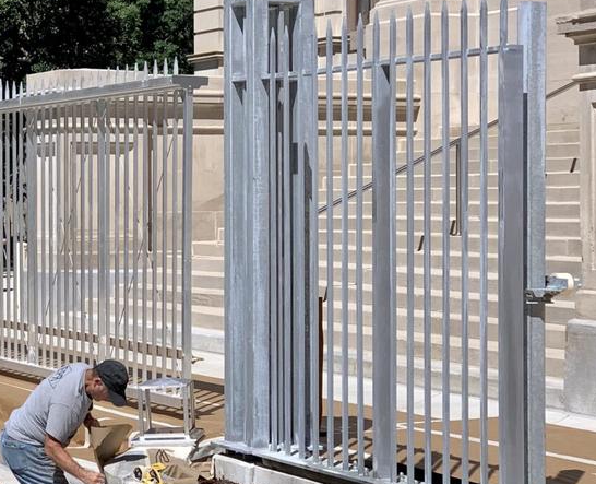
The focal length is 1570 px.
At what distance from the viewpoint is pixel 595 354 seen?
39.1ft

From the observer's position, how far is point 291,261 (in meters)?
9.55

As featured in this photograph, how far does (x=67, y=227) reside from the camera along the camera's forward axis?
519 inches

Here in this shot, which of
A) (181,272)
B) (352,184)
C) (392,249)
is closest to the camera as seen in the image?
(392,249)

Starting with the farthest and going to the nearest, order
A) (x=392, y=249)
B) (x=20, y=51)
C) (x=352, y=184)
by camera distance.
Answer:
(x=20, y=51) > (x=352, y=184) > (x=392, y=249)

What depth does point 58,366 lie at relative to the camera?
13488mm

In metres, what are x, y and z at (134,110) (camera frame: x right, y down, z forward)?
(-1.25, -1.00, 11.99)

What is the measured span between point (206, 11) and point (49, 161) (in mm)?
20860

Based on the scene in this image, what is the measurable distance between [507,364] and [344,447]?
4.70 feet

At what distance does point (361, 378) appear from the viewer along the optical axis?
8221 millimetres

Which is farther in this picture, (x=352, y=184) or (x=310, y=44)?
(x=352, y=184)

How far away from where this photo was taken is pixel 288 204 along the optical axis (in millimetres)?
9497

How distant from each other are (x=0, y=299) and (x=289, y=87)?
593cm

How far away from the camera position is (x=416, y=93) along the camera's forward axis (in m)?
22.1

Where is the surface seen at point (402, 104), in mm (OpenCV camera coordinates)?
(1495, -1973, 22629)

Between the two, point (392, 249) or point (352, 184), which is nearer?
point (392, 249)

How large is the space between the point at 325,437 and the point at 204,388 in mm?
3509

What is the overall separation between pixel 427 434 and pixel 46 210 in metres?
6.53

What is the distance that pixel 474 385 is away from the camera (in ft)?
42.2

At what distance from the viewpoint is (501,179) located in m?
7.68

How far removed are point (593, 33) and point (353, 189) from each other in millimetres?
8151

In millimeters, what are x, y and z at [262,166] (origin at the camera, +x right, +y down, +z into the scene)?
(-220, -467, 9734)

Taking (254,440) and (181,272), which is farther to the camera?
(181,272)
